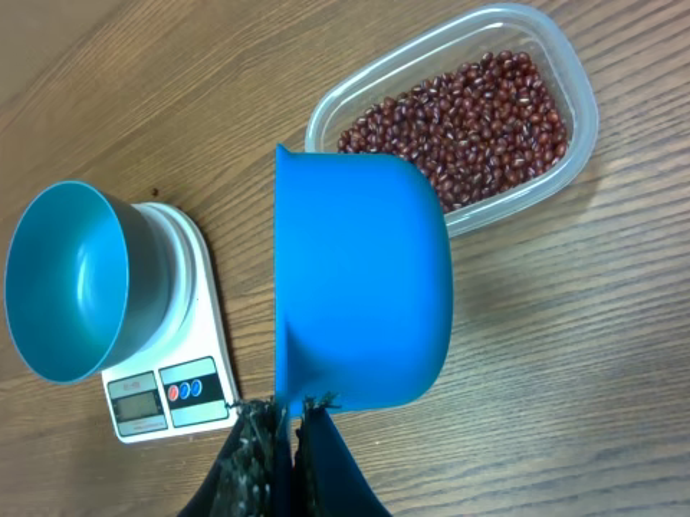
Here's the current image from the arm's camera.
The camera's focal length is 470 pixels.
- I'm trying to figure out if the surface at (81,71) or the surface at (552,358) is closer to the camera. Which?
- the surface at (552,358)
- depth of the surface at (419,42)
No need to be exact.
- roughly 11 inches
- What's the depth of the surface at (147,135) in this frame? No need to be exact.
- roughly 19 inches
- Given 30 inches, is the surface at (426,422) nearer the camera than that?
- yes
